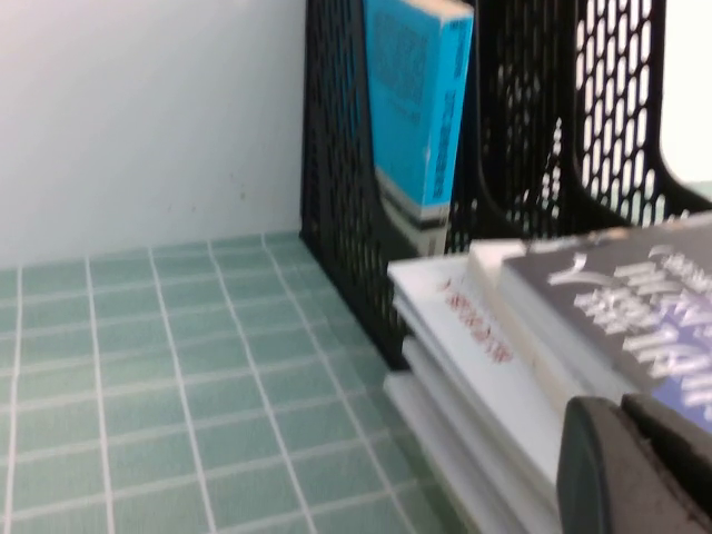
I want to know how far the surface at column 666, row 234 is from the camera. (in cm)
Looks like 37.4 cm.
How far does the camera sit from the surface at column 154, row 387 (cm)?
Somewhere near 46.3 cm.
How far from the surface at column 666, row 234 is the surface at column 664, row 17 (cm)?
It comes to 19.8 cm.
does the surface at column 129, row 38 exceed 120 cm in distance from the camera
No
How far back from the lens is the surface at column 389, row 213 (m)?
Roughly 0.433 m from the viewpoint.
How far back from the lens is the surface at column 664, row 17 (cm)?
Somewhere near 48.1 cm.
